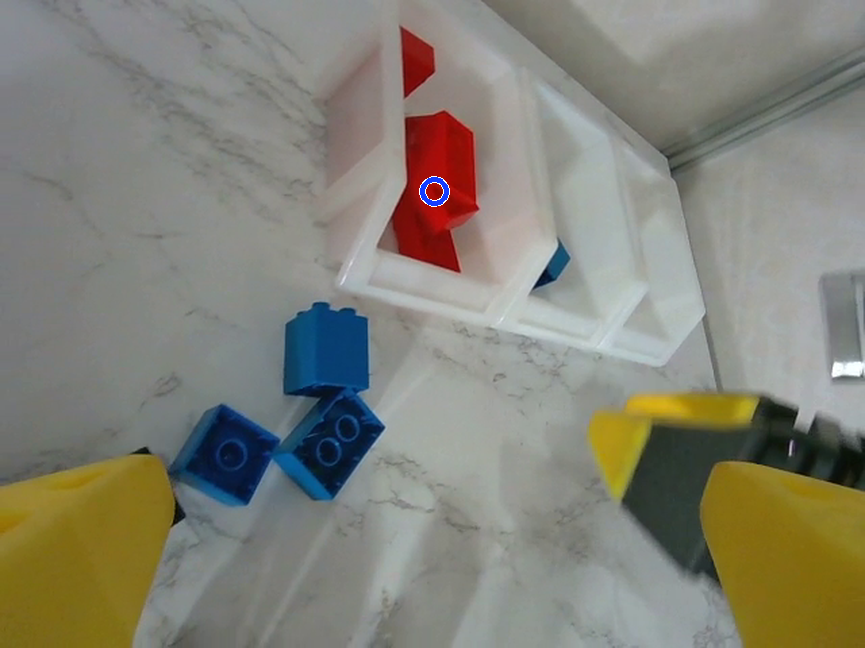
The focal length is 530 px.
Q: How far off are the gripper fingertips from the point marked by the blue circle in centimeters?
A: ~24.0 centimeters
